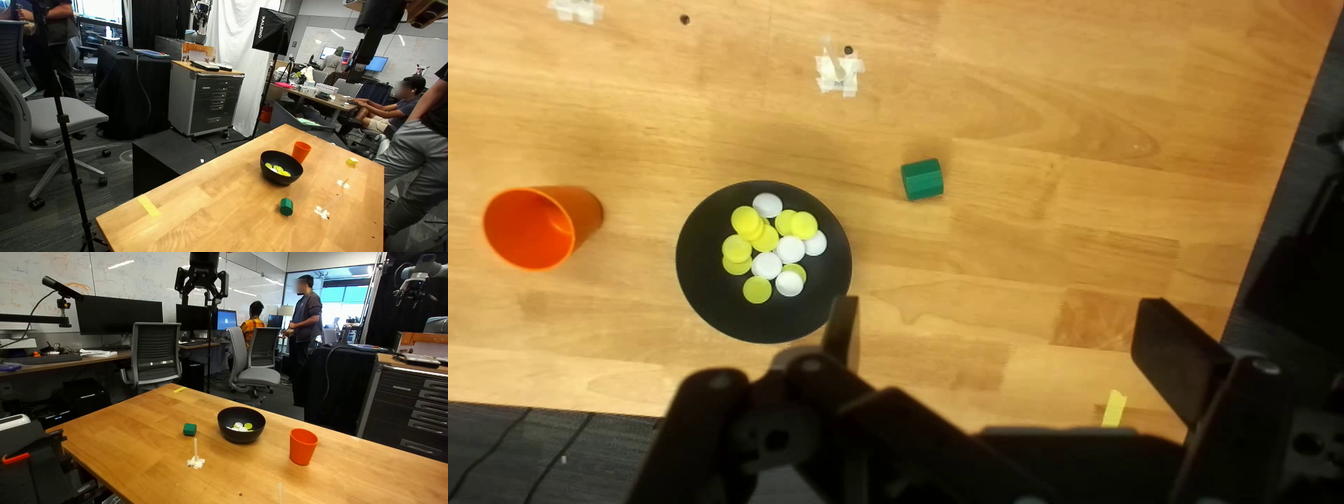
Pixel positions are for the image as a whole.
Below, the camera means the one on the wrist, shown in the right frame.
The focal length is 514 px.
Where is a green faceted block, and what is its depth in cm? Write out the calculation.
Pixel: (921, 180)
Opposite edges: (918, 161), (926, 199)
Size in pixels = √((926 − 918)² + (199 − 161)²) = 39 px
Real size ≈ 3.9 cm
Distance from the camera = focal length × real size ÷ size in pixels = 514 × 3.9 ÷ 39 = 51.4 cm
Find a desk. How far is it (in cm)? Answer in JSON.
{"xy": [1077, 237], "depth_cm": 59.8}
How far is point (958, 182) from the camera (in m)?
0.566
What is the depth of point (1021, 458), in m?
0.088
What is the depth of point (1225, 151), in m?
0.585
